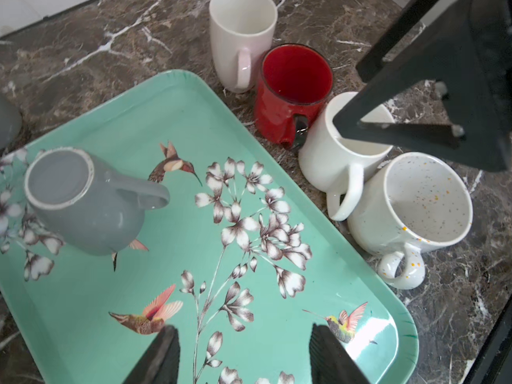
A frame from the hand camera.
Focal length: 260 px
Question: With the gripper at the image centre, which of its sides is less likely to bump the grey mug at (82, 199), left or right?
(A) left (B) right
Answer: (B) right

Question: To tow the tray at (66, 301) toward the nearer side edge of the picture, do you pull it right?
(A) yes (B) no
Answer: (B) no

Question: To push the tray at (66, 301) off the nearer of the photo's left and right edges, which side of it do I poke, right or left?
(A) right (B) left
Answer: (A) right

